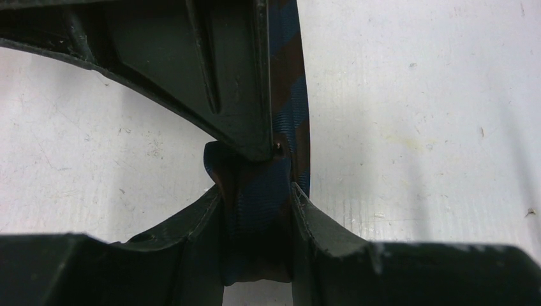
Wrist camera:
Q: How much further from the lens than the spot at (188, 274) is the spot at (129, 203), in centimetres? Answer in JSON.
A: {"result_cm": 8.4}
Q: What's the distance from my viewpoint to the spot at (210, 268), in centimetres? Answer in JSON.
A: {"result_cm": 9.7}
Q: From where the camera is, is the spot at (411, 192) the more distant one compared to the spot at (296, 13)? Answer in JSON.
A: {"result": false}
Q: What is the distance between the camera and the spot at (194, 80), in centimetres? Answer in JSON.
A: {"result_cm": 10.4}
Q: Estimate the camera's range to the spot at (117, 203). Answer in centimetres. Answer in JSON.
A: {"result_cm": 15.7}
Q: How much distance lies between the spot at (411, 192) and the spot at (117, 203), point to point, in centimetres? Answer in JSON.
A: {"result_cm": 16.8}
